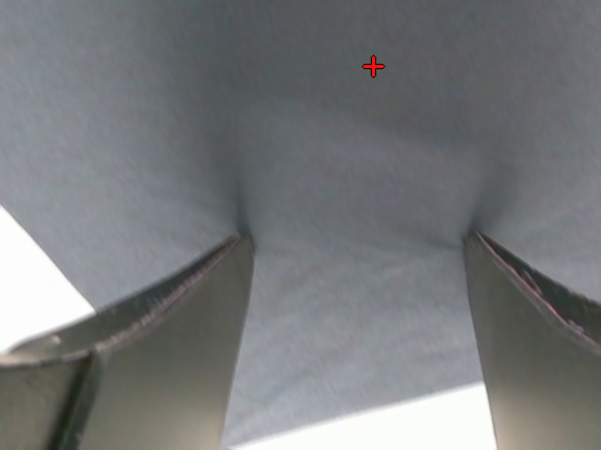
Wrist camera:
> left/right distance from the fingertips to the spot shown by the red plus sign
4 millimetres to the right
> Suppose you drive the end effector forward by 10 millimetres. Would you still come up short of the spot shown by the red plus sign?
Yes
